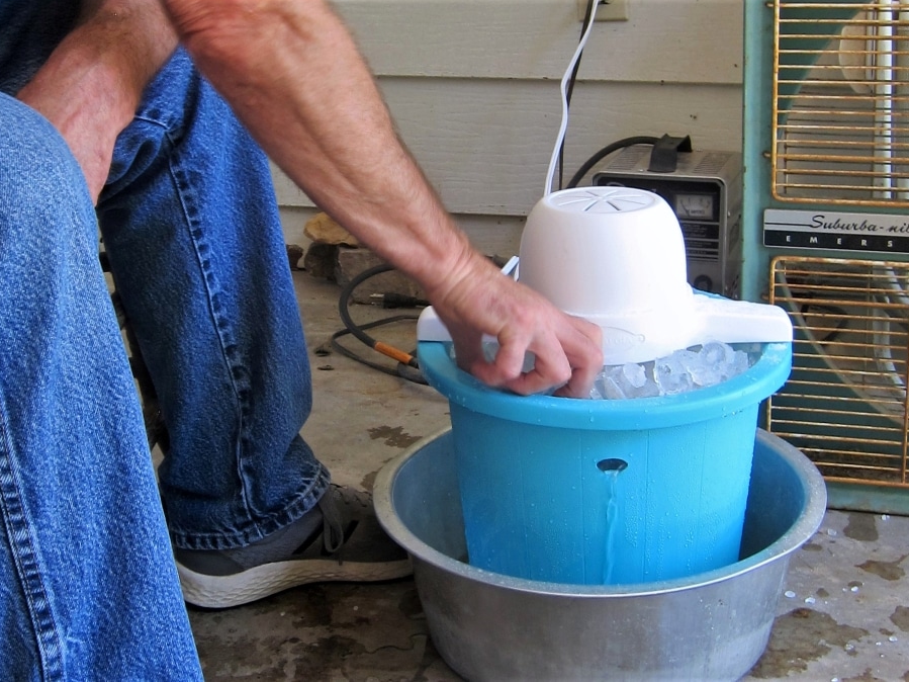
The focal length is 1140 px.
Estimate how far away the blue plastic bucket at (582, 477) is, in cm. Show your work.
Opposite edges: (418, 361), (792, 363)
True span ≈ 31.6 cm
Apparent span = √((792 - 418)² + (363 - 361)²) = 374 px
Depth = focal length · true span / apparent span = 1140 · 31.6 / 374 = 96.3 cm
